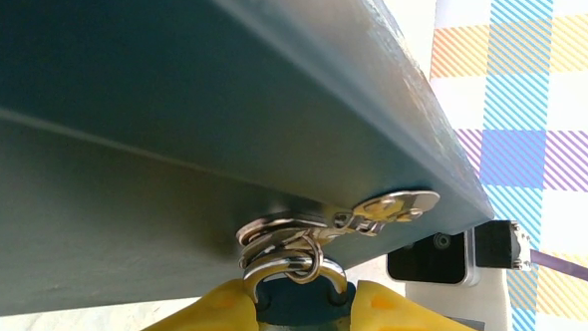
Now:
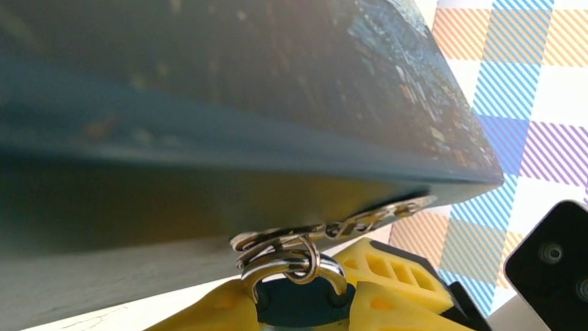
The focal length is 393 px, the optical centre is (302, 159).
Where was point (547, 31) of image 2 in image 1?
[550, 39]
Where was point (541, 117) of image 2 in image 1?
[558, 125]
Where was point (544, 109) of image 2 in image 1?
[559, 117]
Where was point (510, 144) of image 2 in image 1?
[529, 156]
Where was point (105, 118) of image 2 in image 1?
moved
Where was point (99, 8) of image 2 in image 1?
out of view
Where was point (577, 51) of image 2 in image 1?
[585, 55]
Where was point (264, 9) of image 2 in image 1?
out of view
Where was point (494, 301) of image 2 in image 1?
[537, 329]
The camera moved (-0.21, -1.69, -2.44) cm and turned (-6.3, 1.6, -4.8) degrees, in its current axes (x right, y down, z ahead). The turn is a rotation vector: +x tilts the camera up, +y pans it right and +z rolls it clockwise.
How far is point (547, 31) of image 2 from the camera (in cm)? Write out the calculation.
In image 1: (550, 39)
Lens distortion: small
With the camera's turn undone = (550, 39) rotated by (6.3, -1.6, 4.8) degrees = (555, 14)
Disparity in y = 14 - 31 = -17 px
Pixels from centre = 14 - 159 = -145 px
Depth = (focal length * move down - pixels from centre * move ahead) / disparity = (393 * (-1.69) - (-145) * (-2.44)) / (-17) = (-664.17 - 353.8) / (-17) = -1017.97 / (-17) = 59.9 cm
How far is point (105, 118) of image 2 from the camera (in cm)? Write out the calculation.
In image 1: it moved, so can't triangulate
Estimated depth ≈ 3.8 cm
